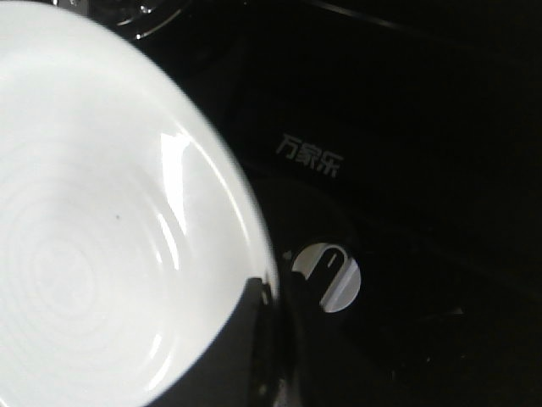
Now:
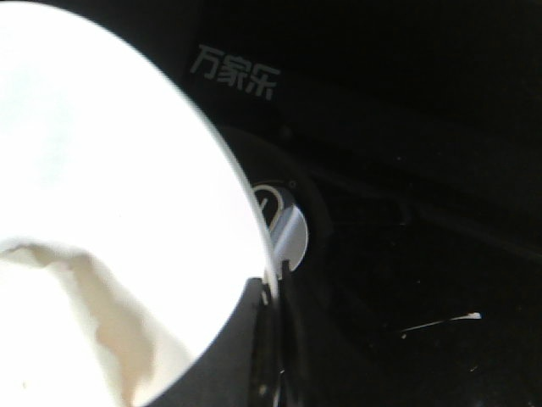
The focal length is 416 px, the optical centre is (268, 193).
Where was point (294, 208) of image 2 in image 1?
[352, 260]
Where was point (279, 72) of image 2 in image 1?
[343, 158]
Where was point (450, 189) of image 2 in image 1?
[468, 255]
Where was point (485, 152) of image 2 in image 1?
[495, 230]
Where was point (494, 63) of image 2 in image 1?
[503, 165]
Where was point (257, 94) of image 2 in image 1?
[325, 172]
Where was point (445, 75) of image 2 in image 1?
[467, 171]
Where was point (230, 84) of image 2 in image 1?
[305, 163]
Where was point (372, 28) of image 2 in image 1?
[413, 133]
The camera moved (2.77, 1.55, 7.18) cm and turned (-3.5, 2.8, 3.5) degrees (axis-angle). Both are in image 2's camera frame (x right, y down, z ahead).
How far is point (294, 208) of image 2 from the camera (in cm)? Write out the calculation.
Match in image 1: (352, 260)
Lens distortion: small
Without the rotation = (352, 260) rotated by (3.5, -2.8, -3.5) degrees = (334, 229)
Shift in x = 334 − 294 = 40 px
Pixels from centre = 334 − 268 = 66 px
Depth = (focal length × move right − pixels from centre × move ahead) ÷ shift = (416 × 2.77 − 66 × 7.18) ÷ 40 = (1152.32 − 473.88) ÷ 40 = 678.44 ÷ 40 = 17.0 cm
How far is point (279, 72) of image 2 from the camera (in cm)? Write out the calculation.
Match in image 1: (343, 158)
Lens distortion: small
Without the rotation = (343, 158) rotated by (3.5, -2.8, -3.5) degrees = (320, 129)
Shift in y = 129 − 72 = 57 px
Pixels from centre = 129 − 193 = -64 px
Depth = (focal length × move down − pixels from centre × move ahead) ÷ shift = (416 × 1.55 − (-64) × 7.18) ÷ 57 = (644.8 − (-459.52)) ÷ 57 = 1104.32 ÷ 57 = 19.4 cm
